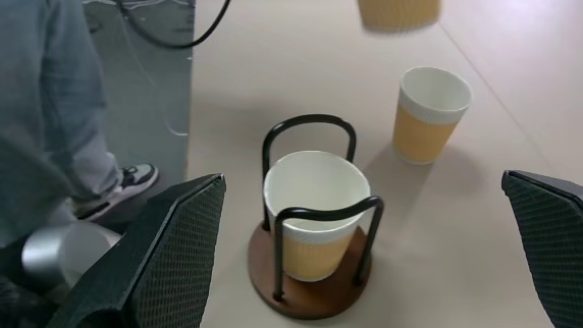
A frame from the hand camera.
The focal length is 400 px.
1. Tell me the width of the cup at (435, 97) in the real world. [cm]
roughly 6.0 centimeters
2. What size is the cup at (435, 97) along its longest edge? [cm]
roughly 9.9 centimeters
